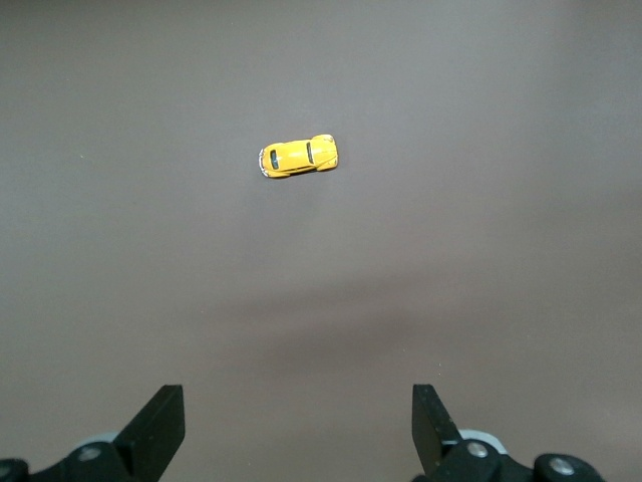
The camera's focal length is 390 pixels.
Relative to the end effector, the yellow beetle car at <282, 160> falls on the left.
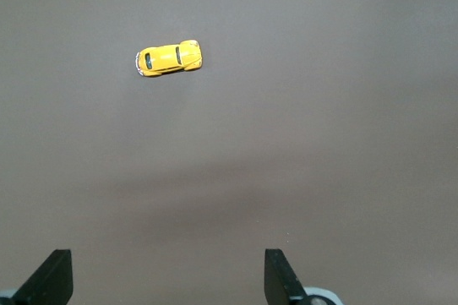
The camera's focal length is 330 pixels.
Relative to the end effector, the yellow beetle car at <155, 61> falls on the left.
